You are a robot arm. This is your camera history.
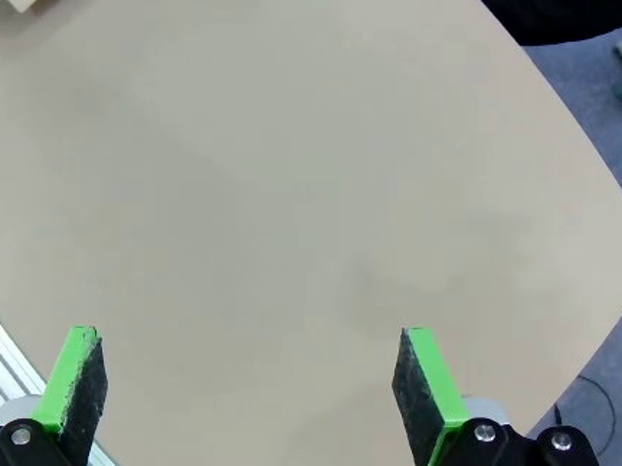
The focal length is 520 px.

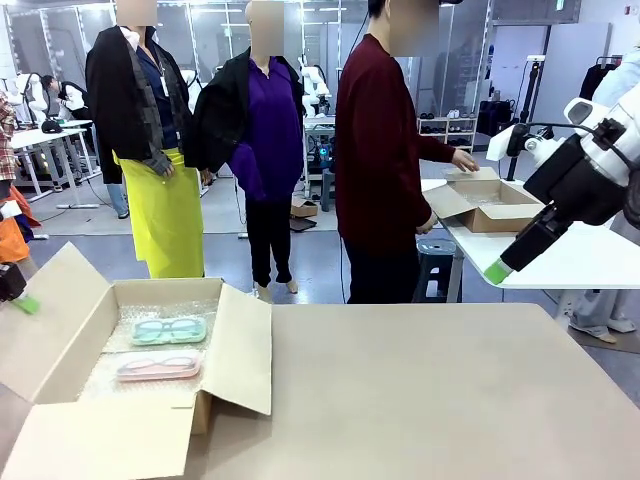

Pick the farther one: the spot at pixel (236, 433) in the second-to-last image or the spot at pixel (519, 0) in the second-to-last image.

spot at pixel (519, 0) in the second-to-last image

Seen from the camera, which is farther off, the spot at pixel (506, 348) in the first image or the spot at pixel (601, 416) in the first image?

spot at pixel (601, 416) in the first image

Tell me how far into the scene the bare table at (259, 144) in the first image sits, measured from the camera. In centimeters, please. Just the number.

47.2

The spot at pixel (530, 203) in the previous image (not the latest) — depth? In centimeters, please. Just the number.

52.2

